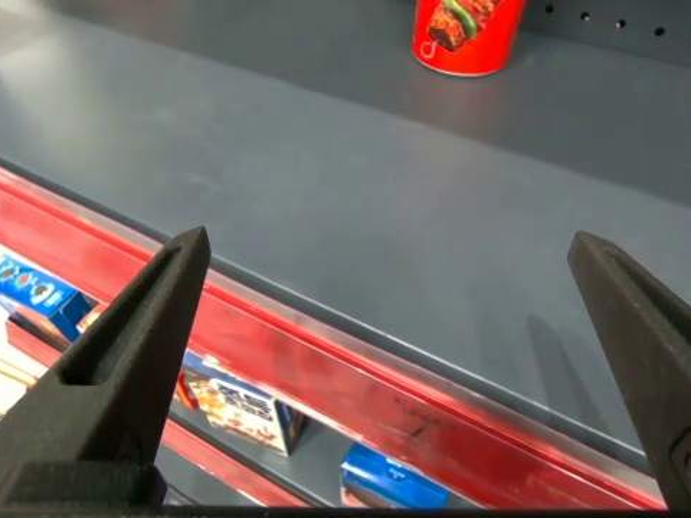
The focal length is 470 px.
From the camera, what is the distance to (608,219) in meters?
0.19

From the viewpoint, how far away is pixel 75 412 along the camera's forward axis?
0.225ft

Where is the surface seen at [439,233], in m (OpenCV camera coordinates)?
(0.038, -0.010, 0.188)

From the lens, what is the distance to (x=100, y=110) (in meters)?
0.24

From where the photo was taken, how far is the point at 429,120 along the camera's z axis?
23.0 centimetres

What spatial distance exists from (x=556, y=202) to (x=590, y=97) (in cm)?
8.1

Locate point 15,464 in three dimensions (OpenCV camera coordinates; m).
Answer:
(-0.043, 0.026, 0.062)

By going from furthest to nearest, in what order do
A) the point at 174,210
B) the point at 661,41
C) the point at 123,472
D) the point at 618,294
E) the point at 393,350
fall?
1. the point at 661,41
2. the point at 174,210
3. the point at 393,350
4. the point at 618,294
5. the point at 123,472

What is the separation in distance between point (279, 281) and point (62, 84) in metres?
0.18

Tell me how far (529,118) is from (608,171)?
4.6cm

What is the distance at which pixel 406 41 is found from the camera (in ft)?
0.91

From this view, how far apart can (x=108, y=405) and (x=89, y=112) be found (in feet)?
0.72

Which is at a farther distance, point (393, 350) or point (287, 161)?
point (287, 161)

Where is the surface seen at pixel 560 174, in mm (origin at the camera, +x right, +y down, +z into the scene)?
(96, -37, 205)

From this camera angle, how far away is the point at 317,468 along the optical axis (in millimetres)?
529

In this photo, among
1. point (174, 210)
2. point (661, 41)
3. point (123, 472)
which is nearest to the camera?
point (123, 472)

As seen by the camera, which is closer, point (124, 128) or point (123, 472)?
point (123, 472)

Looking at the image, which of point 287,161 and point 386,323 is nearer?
point 386,323

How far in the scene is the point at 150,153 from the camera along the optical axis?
0.732 ft

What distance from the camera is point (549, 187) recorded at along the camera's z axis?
201 mm

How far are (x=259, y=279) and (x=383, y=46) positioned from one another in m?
0.17

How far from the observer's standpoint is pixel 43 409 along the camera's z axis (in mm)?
69
